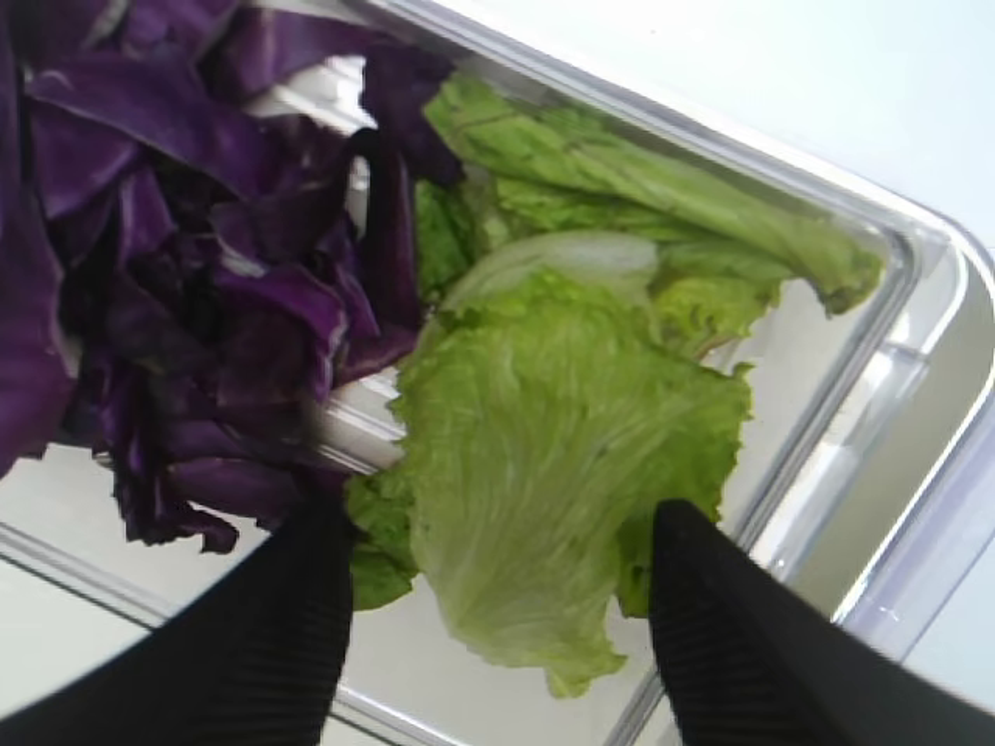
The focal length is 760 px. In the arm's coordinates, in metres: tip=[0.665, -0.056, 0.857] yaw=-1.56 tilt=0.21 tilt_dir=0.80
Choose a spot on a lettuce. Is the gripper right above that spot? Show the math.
Lettuce: at (560, 451)
Where the gripper would land: (520, 488)
Error right in the image ≈ 0.007 m
Error up in the image ≈ 0.008 m
Image right, in the arm's axes = (cos(yaw), sin(yaw)) = (cos(-1.56), sin(-1.56)) = (0.011, -1.000)
Image up, in the arm's axes = (-sin(yaw), cos(yaw)) = (1.000, 0.011)
Move = error right · image right + error up · image up = 0.007 · (0.011, -1.000) + 0.008 · (1.000, 0.011) = (0.008, -0.007) m
New position = tip + move = (0.665, -0.056) + (0.008, -0.007) = (0.673, -0.063) m
Distance to move = √(0.008² + (-0.007)²) = 0.011 m
Lined up (within 0.02 m)? 0.011 < 0.02, so yes
